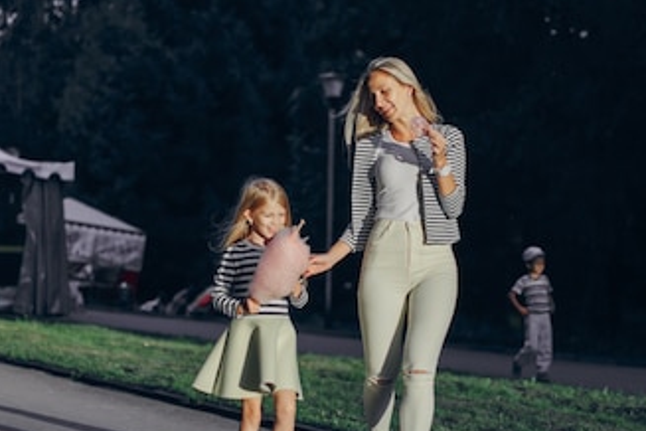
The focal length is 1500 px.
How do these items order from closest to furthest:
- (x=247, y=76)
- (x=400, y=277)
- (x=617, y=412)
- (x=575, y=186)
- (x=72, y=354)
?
(x=400, y=277) → (x=617, y=412) → (x=72, y=354) → (x=575, y=186) → (x=247, y=76)

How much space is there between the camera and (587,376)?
17.6 metres

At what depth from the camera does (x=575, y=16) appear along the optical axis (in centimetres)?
2411

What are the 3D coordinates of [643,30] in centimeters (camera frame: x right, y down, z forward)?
(502, -290, 2344)

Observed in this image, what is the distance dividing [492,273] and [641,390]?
14.3m

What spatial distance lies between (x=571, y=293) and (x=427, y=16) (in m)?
5.96

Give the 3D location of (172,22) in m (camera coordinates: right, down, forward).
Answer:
(-4.75, -6.09, 47.58)

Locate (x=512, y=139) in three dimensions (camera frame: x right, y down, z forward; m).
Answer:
(3.24, -1.30, 25.54)

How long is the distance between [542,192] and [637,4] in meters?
5.02

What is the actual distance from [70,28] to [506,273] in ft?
105

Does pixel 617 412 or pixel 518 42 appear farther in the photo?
pixel 518 42

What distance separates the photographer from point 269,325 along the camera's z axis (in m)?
7.47

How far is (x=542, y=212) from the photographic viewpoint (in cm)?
2700

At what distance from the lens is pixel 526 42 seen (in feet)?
88.1

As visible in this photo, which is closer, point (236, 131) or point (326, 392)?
point (326, 392)

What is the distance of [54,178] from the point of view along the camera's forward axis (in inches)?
1054

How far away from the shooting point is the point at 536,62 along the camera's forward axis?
85.1 feet

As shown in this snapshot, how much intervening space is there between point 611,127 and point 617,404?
11.9 m

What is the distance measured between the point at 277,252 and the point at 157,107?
40021 mm

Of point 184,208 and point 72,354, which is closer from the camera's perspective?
point 72,354

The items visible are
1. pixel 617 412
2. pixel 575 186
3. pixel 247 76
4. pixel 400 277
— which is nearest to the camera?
pixel 400 277

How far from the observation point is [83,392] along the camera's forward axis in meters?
12.9

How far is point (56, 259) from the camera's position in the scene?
86.5 feet
